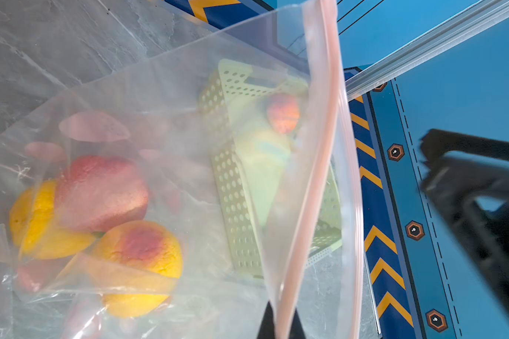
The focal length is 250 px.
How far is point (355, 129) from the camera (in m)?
0.770
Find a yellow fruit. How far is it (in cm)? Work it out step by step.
Pixel: (44, 242)
Opposite edges: (21, 193), (65, 256)
Apparent size = sqrt((65 - 21)^2 + (256 - 193)^2) = 77 px
Actual size ≈ 7.1 cm
Depth = focal length * actual size / apparent size = 250 * 7.1 / 77 = 23.1 cm
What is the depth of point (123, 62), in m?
0.336
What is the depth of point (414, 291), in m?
0.628
